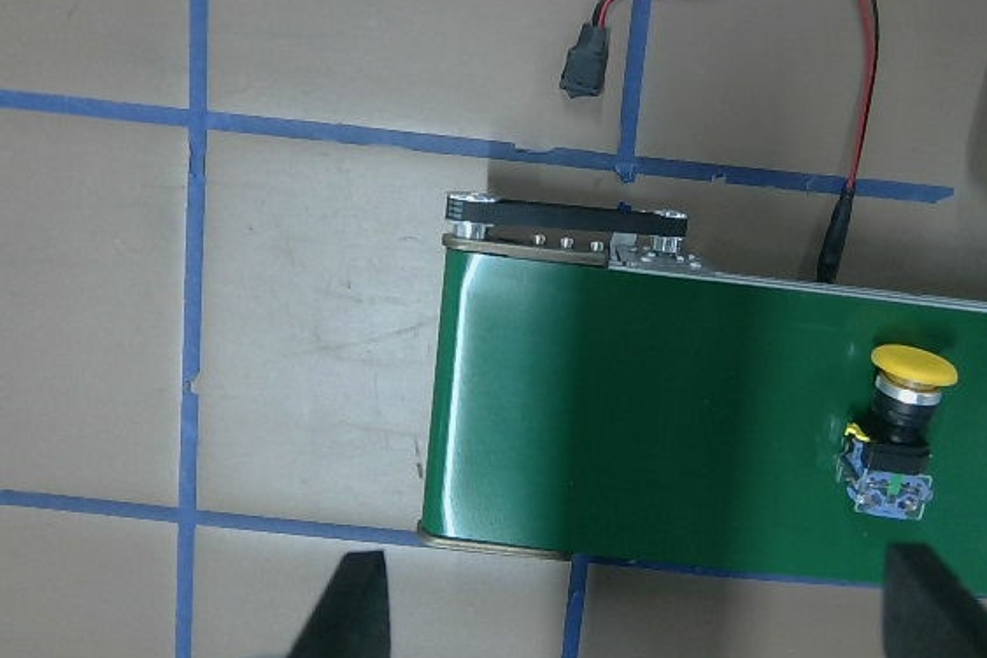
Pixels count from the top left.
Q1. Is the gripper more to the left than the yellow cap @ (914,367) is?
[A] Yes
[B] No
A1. A

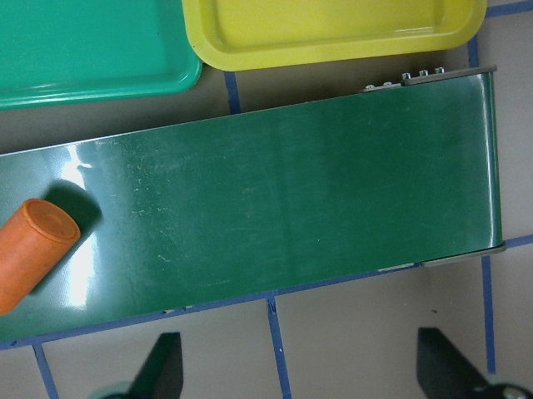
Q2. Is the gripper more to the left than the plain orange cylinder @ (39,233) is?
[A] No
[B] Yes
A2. A

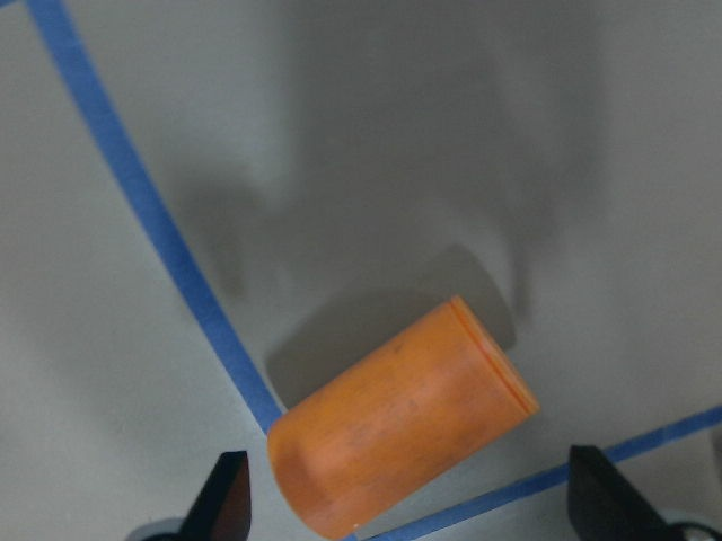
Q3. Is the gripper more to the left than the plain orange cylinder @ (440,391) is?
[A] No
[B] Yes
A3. B

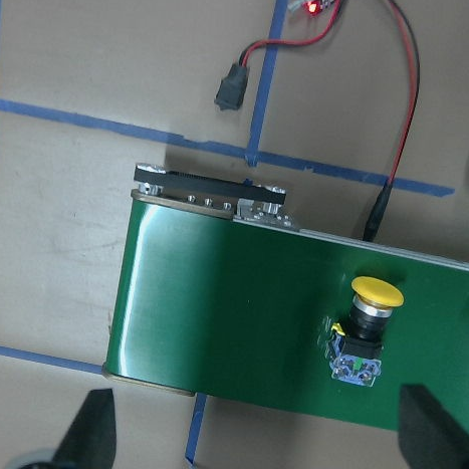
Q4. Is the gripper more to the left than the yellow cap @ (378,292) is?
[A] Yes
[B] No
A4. A

